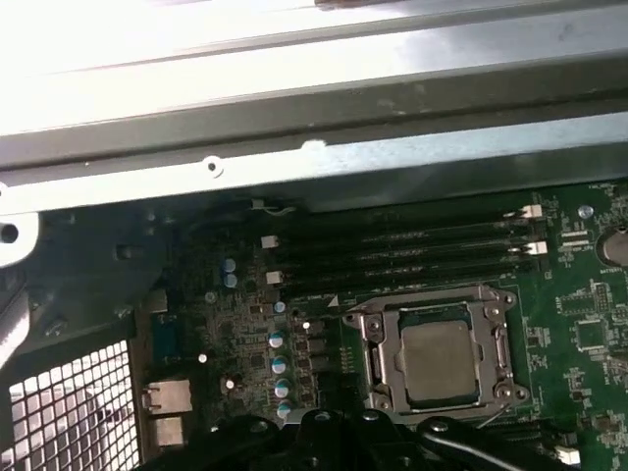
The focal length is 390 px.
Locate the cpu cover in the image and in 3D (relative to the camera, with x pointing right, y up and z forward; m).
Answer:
(378, 358), at (0.038, -0.069, 0.225)

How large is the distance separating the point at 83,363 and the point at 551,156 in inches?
8.25

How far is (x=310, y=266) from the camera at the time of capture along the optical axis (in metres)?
0.233

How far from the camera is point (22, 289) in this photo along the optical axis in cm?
10.3

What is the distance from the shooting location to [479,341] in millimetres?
221

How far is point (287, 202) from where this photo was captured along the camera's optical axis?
0.693 feet

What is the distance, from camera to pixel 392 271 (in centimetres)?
23.1

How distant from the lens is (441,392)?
8.69 inches

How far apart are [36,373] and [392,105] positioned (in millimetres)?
148

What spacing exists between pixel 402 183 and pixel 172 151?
0.123 meters

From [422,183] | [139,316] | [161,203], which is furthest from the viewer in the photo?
[139,316]

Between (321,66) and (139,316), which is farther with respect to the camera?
(321,66)

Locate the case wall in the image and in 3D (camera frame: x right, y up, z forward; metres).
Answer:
(295, 158), at (-0.003, 0.018, 0.086)

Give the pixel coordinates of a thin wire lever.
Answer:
[495,415]

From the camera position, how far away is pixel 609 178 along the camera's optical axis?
22.8cm

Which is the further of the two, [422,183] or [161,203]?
[422,183]

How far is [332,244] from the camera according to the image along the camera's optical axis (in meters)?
0.234

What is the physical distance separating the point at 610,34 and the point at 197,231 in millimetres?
297

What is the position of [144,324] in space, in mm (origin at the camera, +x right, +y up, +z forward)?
(-92, -47, 214)

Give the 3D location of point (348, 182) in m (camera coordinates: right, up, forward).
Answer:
(0.017, 0.026, 0.175)
